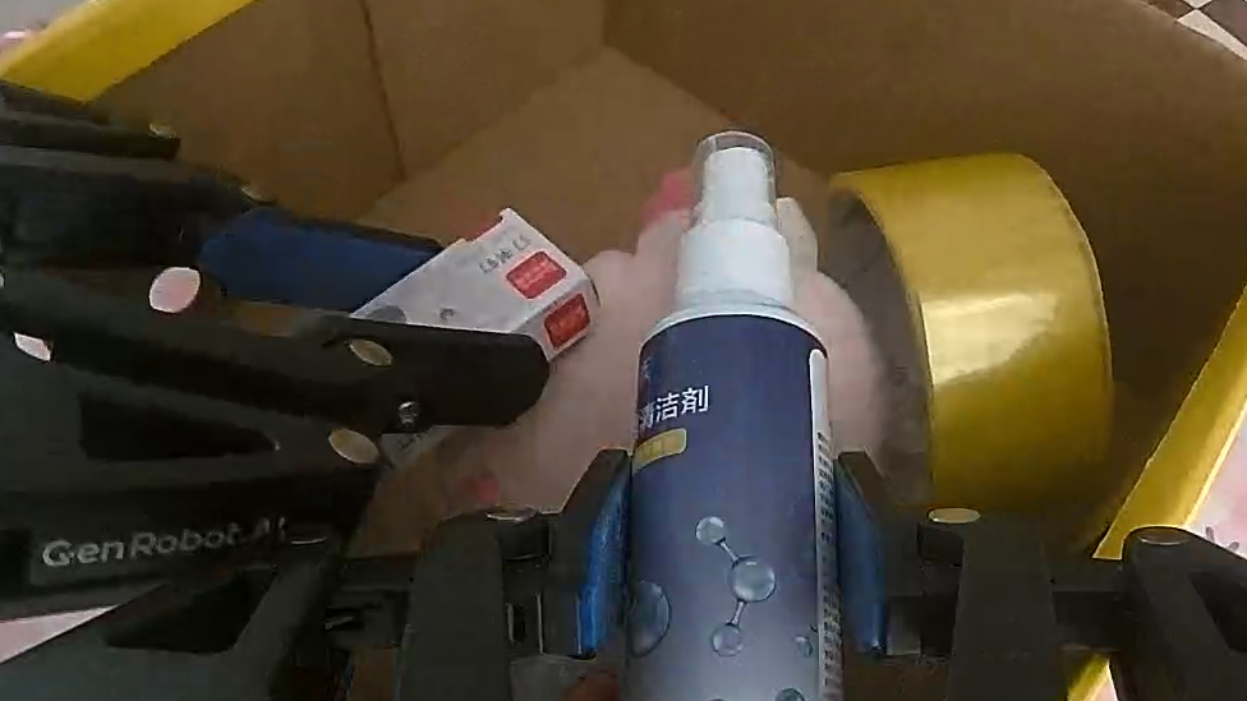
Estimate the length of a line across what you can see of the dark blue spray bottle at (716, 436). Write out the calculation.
Actual span ≈ 2.8 cm
Edges: (639, 436), (832, 436)
Span in pixels = 832 − 639 = 193 px
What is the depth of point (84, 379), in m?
0.10
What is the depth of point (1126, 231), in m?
0.23
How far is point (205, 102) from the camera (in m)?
0.22
